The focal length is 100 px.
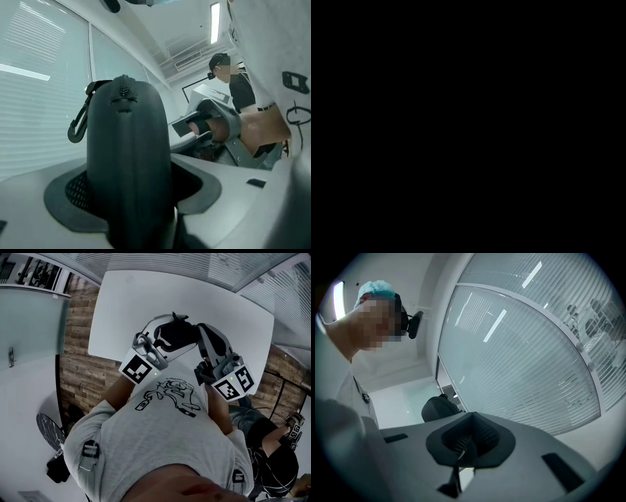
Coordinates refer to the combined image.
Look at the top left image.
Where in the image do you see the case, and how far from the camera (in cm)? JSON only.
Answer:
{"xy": [124, 151], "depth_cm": 6.6}

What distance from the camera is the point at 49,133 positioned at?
0.275 metres

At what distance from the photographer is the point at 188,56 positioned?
9.391ft

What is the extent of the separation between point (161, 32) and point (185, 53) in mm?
1409

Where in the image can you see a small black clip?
(79, 124)

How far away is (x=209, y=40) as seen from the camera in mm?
2060

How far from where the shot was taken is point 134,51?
1.439m

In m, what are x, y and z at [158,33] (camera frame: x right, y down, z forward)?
(0.164, -2.193, 2.007)

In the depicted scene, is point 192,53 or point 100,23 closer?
point 100,23

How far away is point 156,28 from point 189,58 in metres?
1.491

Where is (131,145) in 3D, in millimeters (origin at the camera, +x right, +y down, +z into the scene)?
(-15, 14, 67)

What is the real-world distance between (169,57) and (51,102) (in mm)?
3558

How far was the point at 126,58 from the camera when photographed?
1.097 m

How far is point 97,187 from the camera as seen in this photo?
6.7cm

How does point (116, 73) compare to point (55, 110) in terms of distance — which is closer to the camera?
point (55, 110)

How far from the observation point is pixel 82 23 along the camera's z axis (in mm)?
495

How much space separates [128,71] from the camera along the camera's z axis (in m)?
1.038

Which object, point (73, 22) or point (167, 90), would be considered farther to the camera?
point (167, 90)

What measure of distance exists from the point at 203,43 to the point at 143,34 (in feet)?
6.943
